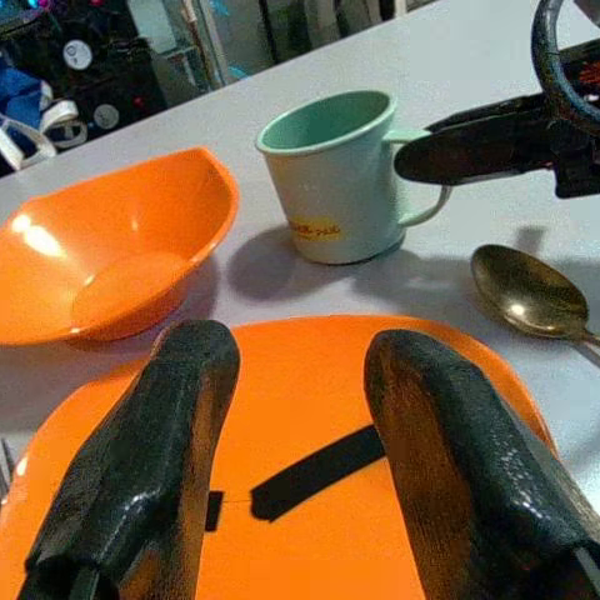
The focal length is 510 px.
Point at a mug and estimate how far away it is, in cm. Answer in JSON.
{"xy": [329, 149], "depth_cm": 25.8}
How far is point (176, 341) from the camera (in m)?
0.09
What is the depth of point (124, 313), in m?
0.26
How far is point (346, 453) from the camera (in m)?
0.21
